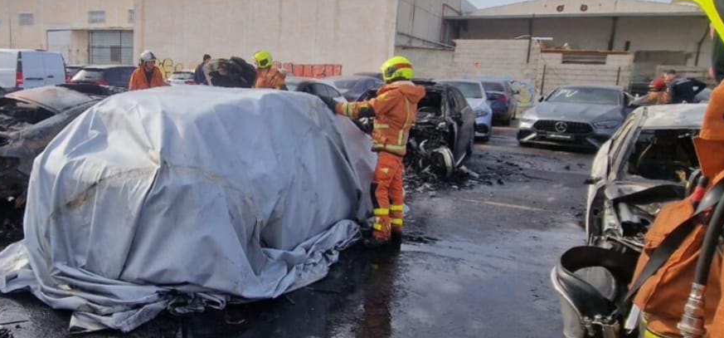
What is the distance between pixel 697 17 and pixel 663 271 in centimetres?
3625

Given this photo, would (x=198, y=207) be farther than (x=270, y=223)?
No

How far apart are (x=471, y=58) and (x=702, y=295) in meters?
27.0

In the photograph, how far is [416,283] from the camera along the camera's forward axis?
517cm

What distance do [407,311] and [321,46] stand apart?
23389 millimetres

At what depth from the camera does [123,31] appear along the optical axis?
31547mm

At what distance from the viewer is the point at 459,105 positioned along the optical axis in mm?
10992

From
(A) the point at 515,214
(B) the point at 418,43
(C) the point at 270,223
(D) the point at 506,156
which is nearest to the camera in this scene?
(C) the point at 270,223

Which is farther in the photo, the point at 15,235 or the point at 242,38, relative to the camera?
the point at 242,38

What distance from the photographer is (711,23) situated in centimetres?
141

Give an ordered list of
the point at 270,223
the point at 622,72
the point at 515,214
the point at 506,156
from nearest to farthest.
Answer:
the point at 270,223 < the point at 515,214 < the point at 506,156 < the point at 622,72

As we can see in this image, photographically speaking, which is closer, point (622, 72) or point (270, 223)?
point (270, 223)

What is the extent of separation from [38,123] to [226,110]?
2.58 metres

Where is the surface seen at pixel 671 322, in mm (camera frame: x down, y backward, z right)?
(304, -1307, 592)

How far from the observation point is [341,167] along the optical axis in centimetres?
576

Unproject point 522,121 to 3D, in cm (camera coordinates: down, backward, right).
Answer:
(-108, -1442, 352)

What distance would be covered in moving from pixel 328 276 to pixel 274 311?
909 millimetres

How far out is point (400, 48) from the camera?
26326 millimetres

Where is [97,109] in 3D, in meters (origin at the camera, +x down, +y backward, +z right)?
(-0.50, -4.53, -2.20)

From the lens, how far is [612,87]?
1528 cm

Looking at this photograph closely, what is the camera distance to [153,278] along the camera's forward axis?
3.85m

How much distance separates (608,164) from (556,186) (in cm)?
444

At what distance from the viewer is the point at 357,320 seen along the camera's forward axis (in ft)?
14.0
